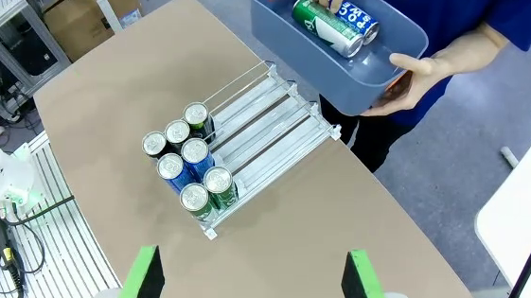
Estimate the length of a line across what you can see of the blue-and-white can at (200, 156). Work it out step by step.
True size ~ 4.6 cm
Endpoints: (188, 165), (208, 151)
Apparent size = sqrt((208 - 188)**2 + (165 - 151)**2) = 24 px
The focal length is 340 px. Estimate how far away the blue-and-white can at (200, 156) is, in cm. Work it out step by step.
Depth = focal length * true size / apparent size = 340 * 4.6 / 24 = 65.2 cm
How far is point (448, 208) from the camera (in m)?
1.582
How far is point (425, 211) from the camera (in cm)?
159.1
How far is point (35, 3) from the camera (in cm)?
169.6
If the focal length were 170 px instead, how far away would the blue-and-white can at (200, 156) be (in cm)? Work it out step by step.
Depth = focal length * true size / apparent size = 170 * 4.6 / 24 = 32.6 cm
